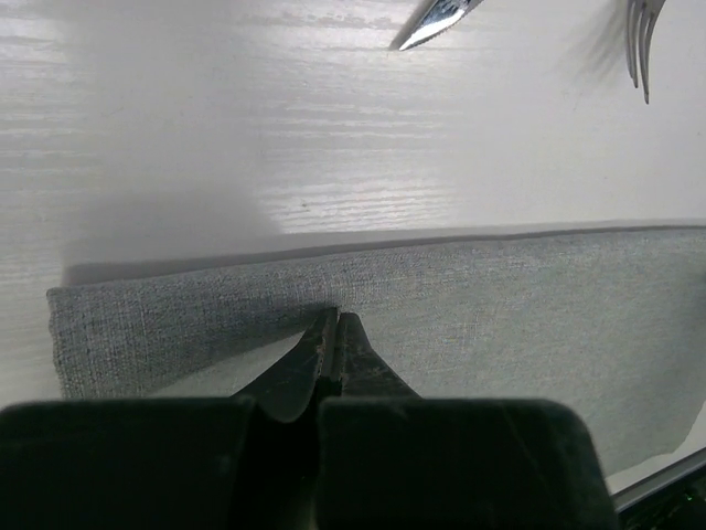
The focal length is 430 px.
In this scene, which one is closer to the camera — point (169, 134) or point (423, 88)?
point (169, 134)

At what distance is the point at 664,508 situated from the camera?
20.45 inches

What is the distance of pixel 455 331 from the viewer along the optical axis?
0.189 m

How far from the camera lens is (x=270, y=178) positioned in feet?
0.468

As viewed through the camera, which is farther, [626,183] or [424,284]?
[626,183]

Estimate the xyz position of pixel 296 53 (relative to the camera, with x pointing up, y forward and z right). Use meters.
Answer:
(0.065, 0.129, -0.018)

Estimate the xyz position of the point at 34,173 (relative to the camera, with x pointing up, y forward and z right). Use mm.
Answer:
(26, 115, -87)

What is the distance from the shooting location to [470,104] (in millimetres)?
162

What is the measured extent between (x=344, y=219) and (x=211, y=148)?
5.3 cm

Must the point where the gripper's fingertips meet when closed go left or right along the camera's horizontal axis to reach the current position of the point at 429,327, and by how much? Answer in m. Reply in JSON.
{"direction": "right", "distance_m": 0.036}

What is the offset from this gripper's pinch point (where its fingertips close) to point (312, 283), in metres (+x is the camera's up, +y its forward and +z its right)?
(0.012, 0.000, -0.009)

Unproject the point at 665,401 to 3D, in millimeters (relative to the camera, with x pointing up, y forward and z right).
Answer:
(-109, 358, 260)

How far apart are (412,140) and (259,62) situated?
0.060 meters

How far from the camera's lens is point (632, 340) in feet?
0.920

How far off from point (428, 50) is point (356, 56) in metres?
0.027

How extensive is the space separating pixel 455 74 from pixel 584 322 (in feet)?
0.531

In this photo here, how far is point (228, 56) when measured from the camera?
0.400 ft

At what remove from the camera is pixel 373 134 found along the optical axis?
0.496ft

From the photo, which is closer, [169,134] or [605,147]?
[169,134]

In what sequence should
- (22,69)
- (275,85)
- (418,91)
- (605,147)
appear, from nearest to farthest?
(22,69) → (275,85) → (418,91) → (605,147)

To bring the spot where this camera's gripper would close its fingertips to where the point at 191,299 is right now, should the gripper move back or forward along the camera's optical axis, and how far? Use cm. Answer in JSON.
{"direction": "back", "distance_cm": 2.1}

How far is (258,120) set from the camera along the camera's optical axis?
133mm

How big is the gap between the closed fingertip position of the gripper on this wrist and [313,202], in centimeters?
4.2

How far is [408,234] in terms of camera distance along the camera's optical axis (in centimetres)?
17.7

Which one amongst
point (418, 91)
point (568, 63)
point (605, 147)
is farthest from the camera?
point (605, 147)

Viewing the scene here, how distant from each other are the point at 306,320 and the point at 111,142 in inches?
3.19

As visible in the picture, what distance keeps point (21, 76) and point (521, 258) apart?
187 mm
